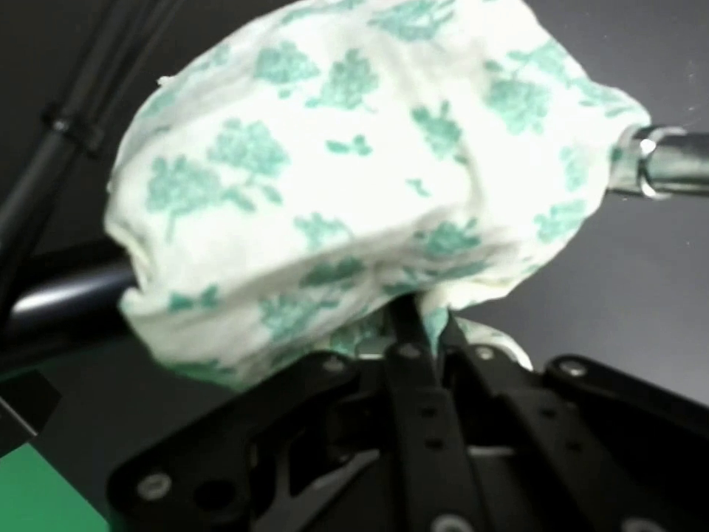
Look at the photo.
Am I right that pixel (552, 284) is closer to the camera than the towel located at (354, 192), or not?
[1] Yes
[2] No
2
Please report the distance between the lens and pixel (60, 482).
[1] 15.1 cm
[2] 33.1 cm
2
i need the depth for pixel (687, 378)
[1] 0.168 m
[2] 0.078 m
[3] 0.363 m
3
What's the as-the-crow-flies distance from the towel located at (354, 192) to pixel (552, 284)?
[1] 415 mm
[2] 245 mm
2
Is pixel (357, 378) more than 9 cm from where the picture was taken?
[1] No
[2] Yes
2
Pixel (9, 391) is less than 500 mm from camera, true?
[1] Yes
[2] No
1
